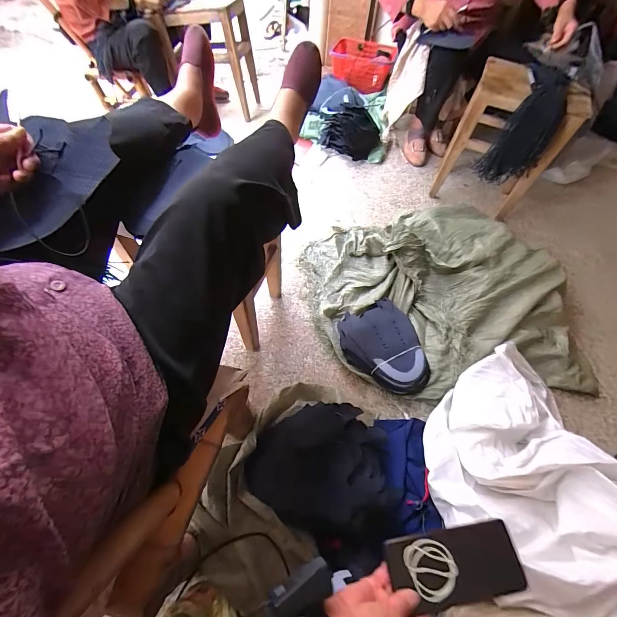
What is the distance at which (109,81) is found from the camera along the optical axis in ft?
5.028

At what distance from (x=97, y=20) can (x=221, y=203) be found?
5.446ft

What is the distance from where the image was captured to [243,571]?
0.599m

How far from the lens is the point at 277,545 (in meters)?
0.623

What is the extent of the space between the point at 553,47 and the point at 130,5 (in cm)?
164.5

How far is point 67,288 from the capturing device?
327 millimetres

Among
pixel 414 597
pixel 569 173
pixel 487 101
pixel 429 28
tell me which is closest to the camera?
pixel 414 597

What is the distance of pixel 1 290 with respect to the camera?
0.200 m

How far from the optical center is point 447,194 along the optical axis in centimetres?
129.2

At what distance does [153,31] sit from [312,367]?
1619mm

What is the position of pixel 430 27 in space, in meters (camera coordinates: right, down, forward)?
(0.426, -0.978, 1.059)

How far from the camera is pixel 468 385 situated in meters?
0.792

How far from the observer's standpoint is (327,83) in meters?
1.537

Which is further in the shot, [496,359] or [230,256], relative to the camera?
[496,359]

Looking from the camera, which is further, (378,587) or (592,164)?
(592,164)

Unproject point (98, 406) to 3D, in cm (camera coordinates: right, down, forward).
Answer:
(-15.2, 7.1, 22.0)

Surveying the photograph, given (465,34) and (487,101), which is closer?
(487,101)

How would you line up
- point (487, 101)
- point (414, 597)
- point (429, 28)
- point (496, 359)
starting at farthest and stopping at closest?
1. point (429, 28)
2. point (487, 101)
3. point (496, 359)
4. point (414, 597)

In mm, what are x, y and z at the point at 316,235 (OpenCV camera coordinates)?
(30, -267, 1116)

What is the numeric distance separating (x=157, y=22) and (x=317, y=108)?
832 mm

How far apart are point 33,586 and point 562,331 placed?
3.678 ft

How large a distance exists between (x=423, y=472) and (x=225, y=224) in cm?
68.6

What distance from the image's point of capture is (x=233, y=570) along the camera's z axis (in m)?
0.601
